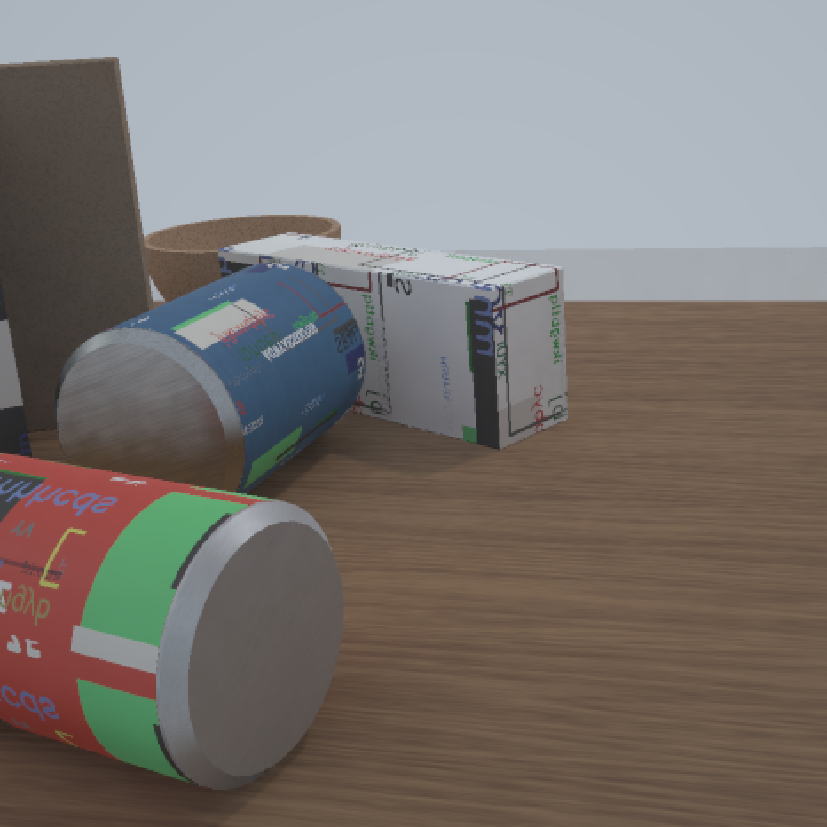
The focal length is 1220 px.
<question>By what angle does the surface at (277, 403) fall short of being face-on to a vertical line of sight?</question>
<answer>84 degrees</answer>
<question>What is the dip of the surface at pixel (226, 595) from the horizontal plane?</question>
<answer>90 degrees</answer>
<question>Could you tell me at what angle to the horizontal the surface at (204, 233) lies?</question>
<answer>83 degrees</answer>
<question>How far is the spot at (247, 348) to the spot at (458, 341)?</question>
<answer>9.6 cm</answer>
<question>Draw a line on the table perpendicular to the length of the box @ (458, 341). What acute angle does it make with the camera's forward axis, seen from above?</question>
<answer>44 degrees</answer>
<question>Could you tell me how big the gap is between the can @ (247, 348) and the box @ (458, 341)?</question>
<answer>1.7 cm</answer>
